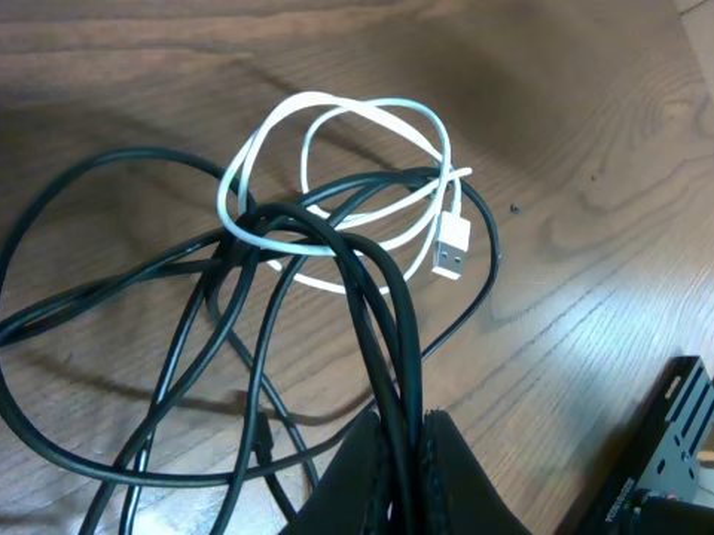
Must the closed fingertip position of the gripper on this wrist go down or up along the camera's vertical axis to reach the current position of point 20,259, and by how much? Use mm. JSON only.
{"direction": "up", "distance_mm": 37}

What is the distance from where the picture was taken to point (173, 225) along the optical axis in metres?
0.239

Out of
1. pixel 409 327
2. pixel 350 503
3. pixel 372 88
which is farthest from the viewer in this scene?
pixel 372 88

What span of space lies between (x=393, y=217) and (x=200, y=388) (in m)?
0.151

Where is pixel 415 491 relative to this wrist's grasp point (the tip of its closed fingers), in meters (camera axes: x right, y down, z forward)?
(0.000, 0.003, -0.017)

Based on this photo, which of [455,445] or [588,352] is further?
[588,352]

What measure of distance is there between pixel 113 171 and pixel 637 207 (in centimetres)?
46.9

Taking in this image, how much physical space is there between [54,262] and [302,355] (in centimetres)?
11.8

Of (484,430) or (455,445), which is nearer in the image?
(455,445)

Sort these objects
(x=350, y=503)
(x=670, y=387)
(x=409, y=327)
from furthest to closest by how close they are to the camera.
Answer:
(x=670, y=387) > (x=409, y=327) > (x=350, y=503)

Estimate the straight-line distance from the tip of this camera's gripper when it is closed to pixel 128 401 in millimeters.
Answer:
164

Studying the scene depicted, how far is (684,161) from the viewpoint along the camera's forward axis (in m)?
0.553

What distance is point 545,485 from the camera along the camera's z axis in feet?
1.100

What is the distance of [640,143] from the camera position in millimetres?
499

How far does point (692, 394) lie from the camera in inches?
16.93

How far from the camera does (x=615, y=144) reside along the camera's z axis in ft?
1.540

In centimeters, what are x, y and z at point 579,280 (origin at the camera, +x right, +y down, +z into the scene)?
(19.3, 1.1, 39.9)

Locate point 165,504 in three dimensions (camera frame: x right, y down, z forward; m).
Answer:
(-0.082, 0.103, 0.217)

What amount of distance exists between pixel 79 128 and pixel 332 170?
0.125 m

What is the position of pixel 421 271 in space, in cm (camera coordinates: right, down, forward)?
(4.3, 0.2, 31.1)

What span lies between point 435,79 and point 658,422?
348 millimetres

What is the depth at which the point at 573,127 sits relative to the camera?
435mm

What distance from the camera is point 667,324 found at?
18.33 inches

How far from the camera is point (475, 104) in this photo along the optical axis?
0.366 meters

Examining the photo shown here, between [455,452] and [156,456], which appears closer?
[455,452]

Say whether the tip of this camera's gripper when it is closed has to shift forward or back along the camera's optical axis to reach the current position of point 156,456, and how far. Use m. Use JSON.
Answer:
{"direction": "forward", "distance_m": 0.124}

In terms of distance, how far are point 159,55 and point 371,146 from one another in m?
0.125
